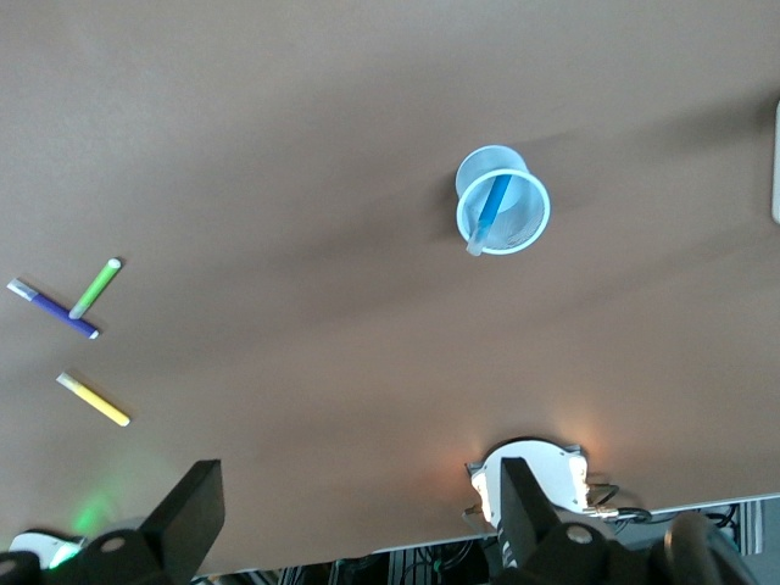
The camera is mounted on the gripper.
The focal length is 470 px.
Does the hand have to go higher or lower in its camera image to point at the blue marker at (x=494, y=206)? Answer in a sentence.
In the gripper's camera frame, the direction toward the blue marker at (x=494, y=206) is up.
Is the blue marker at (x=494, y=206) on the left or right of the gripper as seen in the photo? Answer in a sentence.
Relative to my fingers, the blue marker at (x=494, y=206) is on my right.
